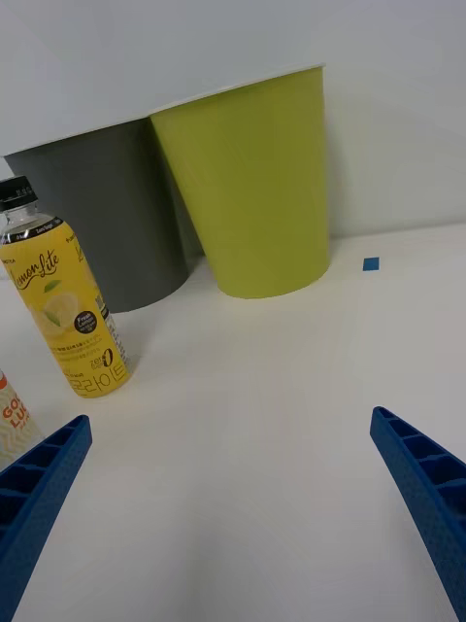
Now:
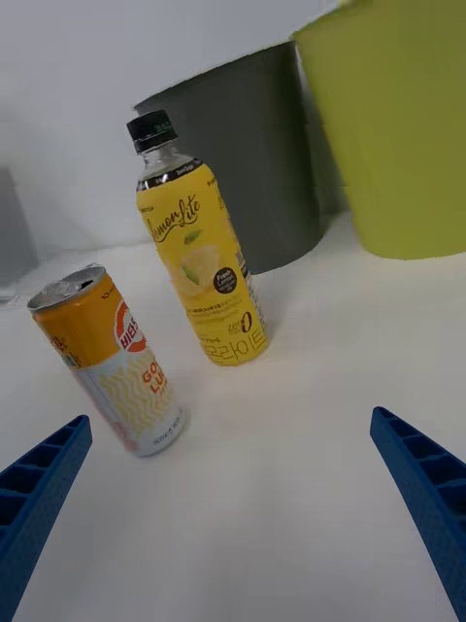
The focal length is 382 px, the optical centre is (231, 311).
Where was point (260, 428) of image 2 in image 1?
[115, 449]
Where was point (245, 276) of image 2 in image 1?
[105, 317]
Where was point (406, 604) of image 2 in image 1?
[207, 562]
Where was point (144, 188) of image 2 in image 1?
[6, 242]
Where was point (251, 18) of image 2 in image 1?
[120, 87]
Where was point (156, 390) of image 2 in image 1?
[17, 424]
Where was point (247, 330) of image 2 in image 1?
[108, 365]
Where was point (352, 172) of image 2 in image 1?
[202, 228]
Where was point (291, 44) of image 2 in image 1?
[150, 119]
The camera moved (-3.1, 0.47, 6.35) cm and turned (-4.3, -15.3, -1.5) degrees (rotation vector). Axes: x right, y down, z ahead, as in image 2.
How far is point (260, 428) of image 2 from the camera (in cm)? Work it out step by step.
Match in image 1: (115, 449)
Lens distortion: small
With the camera's turn undone = (115, 449) rotated by (4.3, 15.3, 1.5) degrees = (219, 411)
Parallax in x = 219 - 260 = -41 px
Pixels from centre = 219 - 231 = -12 px
Depth = (focal length * move right - pixels from centre * move ahead) / parallax = (382 * (-3.1) - (-12) * 6.35) / (-41) = (-1184.2 - (-76.2)) / (-41) = -1108 / (-41) = 27.0 cm
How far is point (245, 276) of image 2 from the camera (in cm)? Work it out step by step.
Match in image 1: (105, 317)
Lens distortion: small
With the camera's turn undone = (105, 317) rotated by (4.3, 15.3, 1.5) degrees = (211, 287)
Parallax in x = 211 - 245 = -34 px
Pixels from centre = 211 - 231 = -20 px
Depth = (focal length * move right - pixels from centre * move ahead) / parallax = (382 * (-3.1) - (-20) * 6.35) / (-34) = (-1184.2 - (-127)) / (-34) = -1057.2 / (-34) = 31.1 cm
